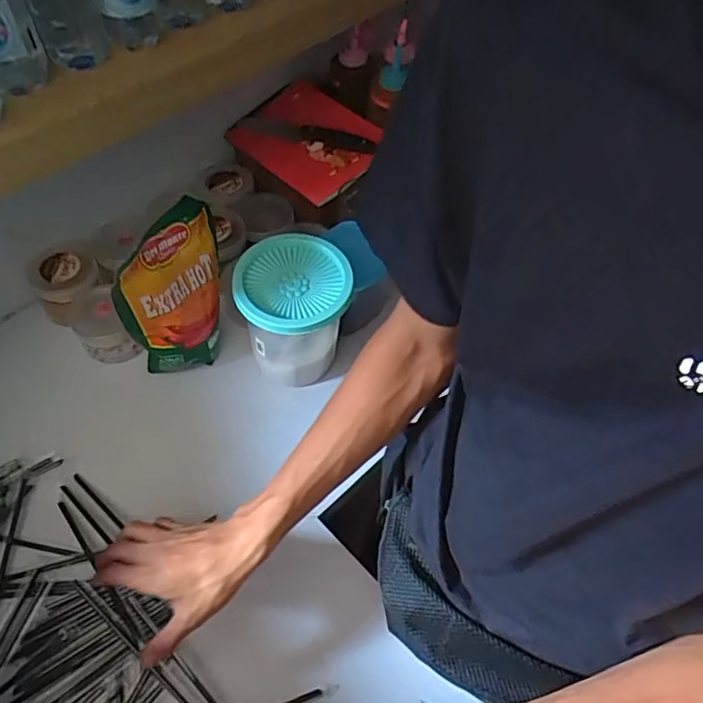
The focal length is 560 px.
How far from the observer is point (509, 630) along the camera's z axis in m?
0.445

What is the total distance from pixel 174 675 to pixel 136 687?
3.6cm

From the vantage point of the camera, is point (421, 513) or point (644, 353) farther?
point (421, 513)

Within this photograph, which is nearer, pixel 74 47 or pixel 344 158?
pixel 74 47

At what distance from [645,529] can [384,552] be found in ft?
0.818

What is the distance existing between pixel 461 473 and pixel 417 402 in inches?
2.73

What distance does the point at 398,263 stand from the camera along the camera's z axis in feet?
1.404

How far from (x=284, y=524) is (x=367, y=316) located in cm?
36.7

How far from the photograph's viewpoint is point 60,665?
1.679 feet

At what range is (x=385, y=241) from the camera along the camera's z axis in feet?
1.394

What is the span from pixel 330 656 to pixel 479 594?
18.7 cm

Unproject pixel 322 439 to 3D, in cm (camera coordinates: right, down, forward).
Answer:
(-2.7, 7.7, 48.1)

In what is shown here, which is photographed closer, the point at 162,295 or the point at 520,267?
the point at 520,267

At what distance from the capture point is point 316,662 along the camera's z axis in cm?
54.0

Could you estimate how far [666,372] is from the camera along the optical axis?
0.261 m

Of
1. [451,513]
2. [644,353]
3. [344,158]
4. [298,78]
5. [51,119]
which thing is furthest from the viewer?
[298,78]

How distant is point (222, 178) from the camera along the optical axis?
85.8cm

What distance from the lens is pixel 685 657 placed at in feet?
1.233

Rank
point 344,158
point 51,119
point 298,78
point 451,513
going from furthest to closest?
point 298,78 > point 344,158 > point 51,119 > point 451,513

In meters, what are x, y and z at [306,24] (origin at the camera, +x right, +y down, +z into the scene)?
(-0.057, -0.402, 0.691)

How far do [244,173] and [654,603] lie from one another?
759 mm

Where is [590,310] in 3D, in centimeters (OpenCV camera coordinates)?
(11.4, -1.9, 27.9)

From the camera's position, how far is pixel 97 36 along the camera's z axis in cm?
55.6
